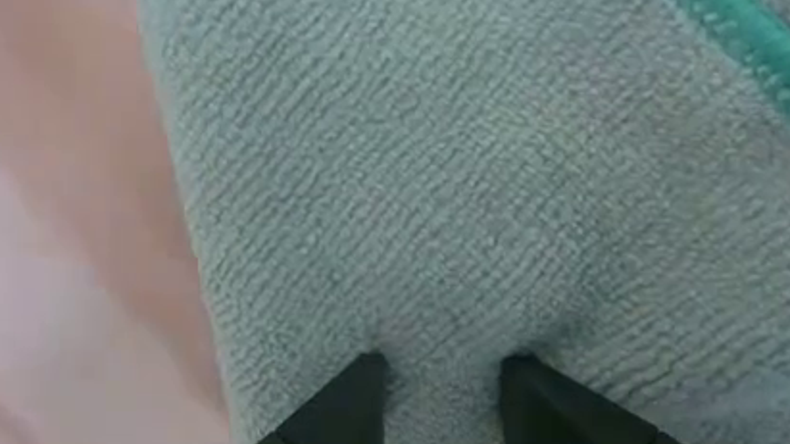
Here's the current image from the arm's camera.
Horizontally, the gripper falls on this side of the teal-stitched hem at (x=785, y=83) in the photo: left
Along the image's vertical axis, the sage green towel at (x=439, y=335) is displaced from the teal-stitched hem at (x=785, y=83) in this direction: down.
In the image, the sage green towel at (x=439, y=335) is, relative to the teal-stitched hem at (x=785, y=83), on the left.
